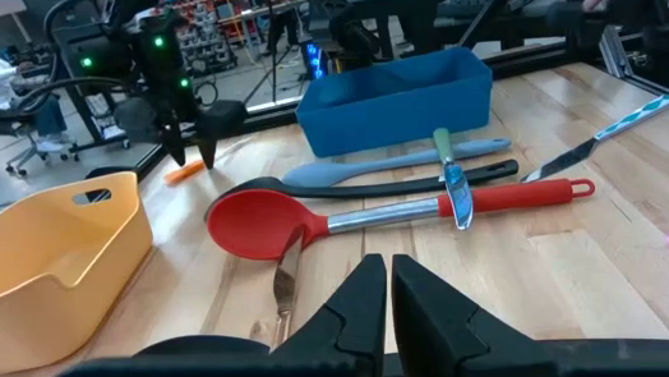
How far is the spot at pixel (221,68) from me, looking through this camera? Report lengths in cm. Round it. The camera is 515 centimetres from the spot at pixel (221,68).
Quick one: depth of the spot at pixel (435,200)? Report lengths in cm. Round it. It's roughly 37 centimetres from the lens.
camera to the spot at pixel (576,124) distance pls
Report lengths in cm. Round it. Roughly 47 centimetres.
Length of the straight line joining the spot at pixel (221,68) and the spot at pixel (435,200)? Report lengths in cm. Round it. About 521 centimetres apart.
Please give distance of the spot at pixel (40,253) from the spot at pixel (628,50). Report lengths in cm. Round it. Around 88 centimetres, point to point.
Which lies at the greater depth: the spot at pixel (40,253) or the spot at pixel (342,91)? Farther: the spot at pixel (342,91)
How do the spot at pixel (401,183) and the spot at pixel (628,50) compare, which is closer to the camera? The spot at pixel (401,183), I think.
